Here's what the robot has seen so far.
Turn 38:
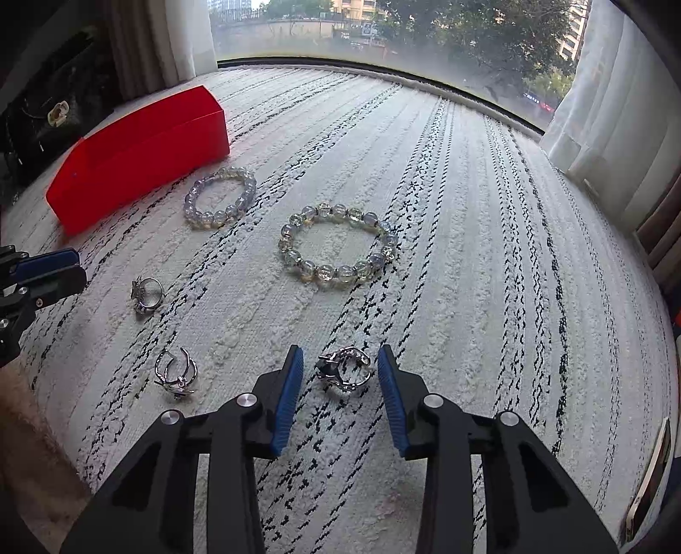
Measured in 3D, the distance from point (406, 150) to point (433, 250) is 148mm.
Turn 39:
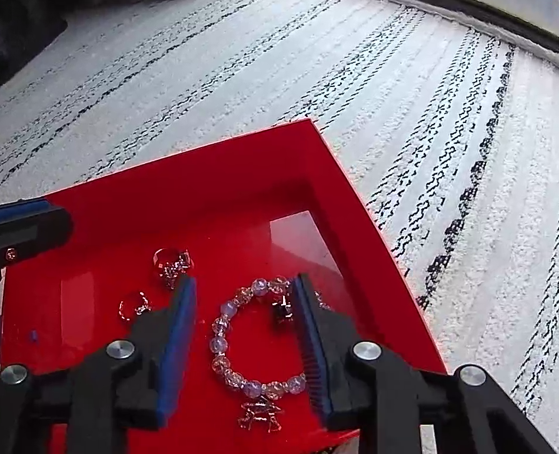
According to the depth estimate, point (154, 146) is 293mm from the camera.
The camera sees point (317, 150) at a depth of 222mm.
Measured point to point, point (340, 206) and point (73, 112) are 304mm apart.
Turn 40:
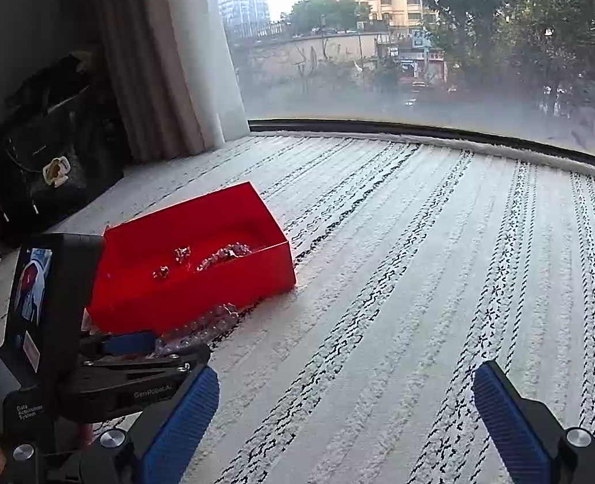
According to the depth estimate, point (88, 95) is 644mm from the camera.
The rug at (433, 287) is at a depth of 309mm.
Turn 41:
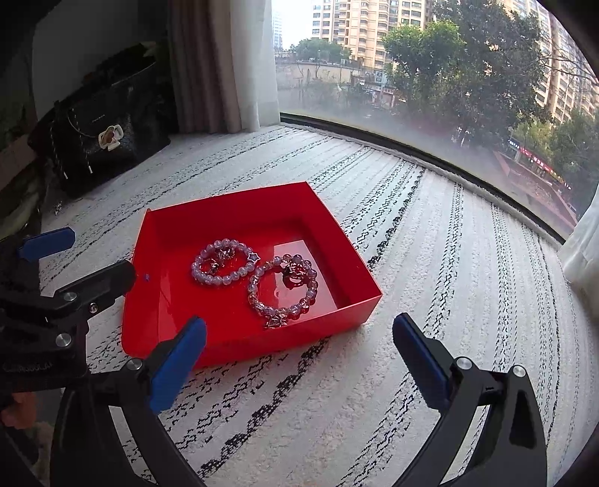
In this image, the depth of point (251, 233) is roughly 284mm.
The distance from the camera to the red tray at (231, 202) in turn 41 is 261mm.
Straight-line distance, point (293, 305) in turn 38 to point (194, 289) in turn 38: 65mm.
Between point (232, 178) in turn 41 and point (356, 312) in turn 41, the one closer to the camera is point (356, 312) in turn 41.
